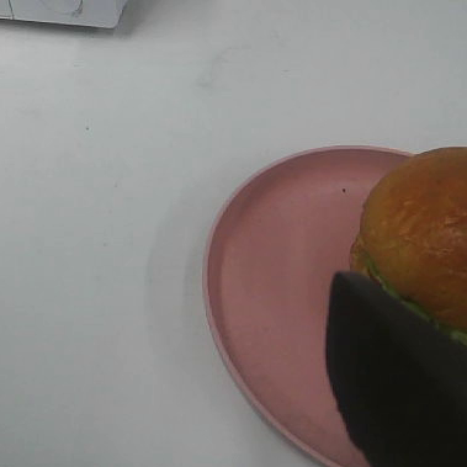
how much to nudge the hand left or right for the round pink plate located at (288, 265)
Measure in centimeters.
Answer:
9.2 centimeters to the right
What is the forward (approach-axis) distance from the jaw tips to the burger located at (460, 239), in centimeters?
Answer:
Around 15.4 centimeters
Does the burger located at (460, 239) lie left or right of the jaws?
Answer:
Right
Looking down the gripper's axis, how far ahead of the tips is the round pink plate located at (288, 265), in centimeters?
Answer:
Around 23.9 centimeters
